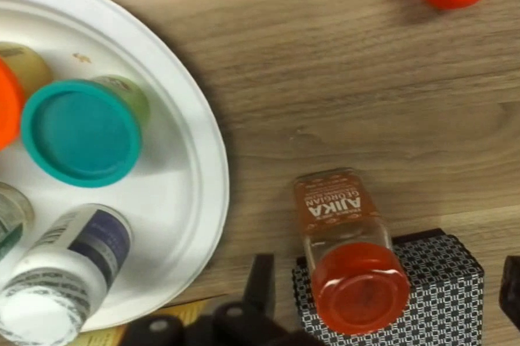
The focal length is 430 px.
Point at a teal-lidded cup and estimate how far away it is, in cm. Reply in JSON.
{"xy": [83, 133], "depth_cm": 19.6}
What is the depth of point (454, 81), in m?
0.261
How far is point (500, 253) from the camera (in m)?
0.327
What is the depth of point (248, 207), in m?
0.283
